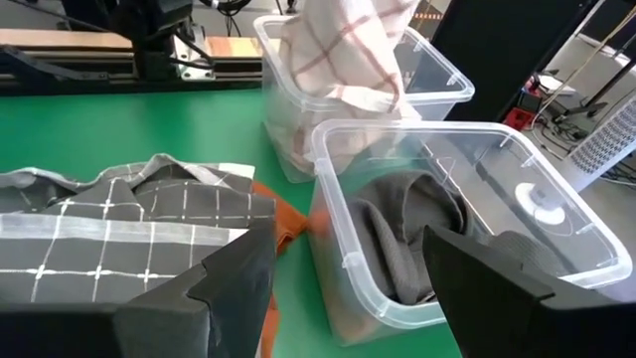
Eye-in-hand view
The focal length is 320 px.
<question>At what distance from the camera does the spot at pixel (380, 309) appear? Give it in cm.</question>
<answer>19.4 centimeters</answer>
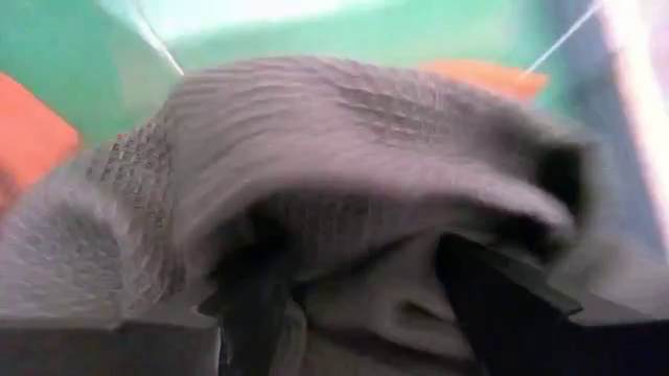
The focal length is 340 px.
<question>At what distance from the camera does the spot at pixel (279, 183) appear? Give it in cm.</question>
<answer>8.1 centimeters</answer>
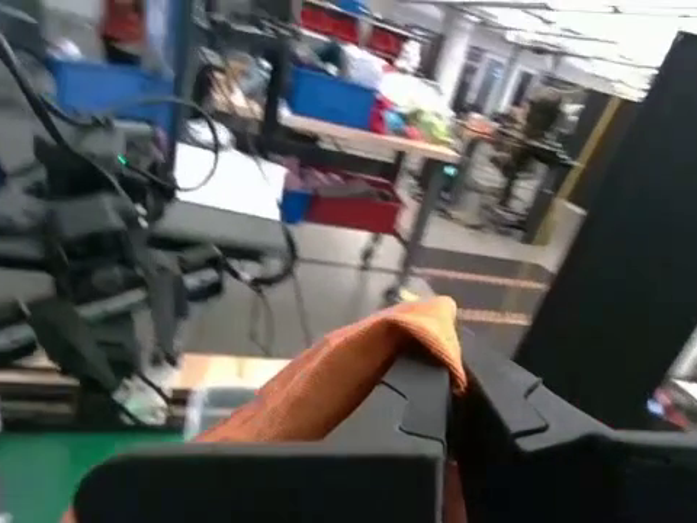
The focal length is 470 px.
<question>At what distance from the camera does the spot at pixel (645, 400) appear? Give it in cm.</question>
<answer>164.7 centimeters</answer>
